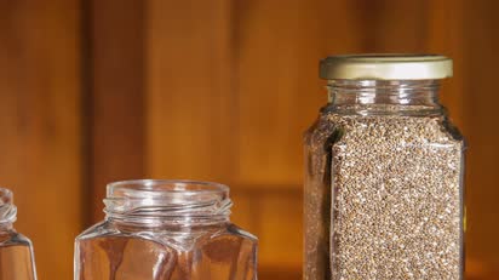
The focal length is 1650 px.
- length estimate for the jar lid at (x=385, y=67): 0.061 m
